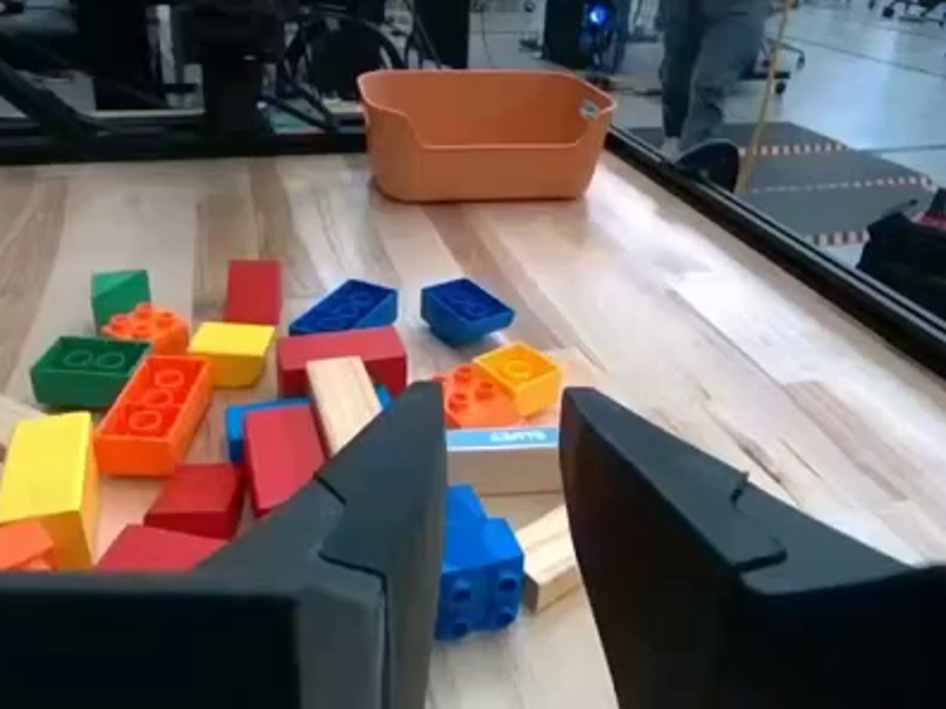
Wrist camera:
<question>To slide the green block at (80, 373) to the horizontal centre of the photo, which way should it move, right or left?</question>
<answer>right</answer>
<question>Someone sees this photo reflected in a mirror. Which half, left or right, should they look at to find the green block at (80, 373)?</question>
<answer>right</answer>
